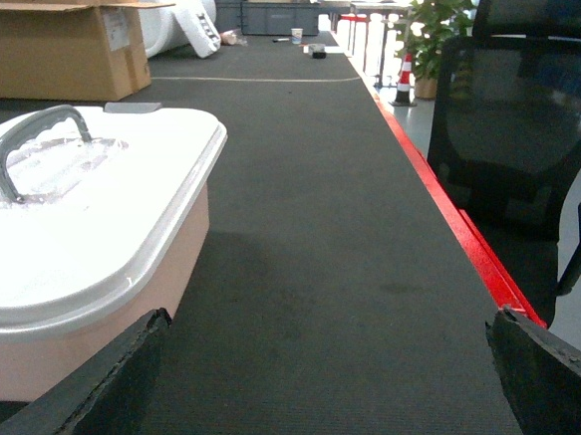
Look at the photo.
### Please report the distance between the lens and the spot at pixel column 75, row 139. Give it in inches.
I'd say 15.3 inches.

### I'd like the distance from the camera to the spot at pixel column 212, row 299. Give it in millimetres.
Looks like 430 millimetres.

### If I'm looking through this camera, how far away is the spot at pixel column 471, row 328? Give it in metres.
Roughly 0.396 metres.

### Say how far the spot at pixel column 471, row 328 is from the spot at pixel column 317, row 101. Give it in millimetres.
Straight line: 949 millimetres.

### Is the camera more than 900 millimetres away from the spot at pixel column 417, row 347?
no

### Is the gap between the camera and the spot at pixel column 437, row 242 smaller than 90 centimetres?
yes

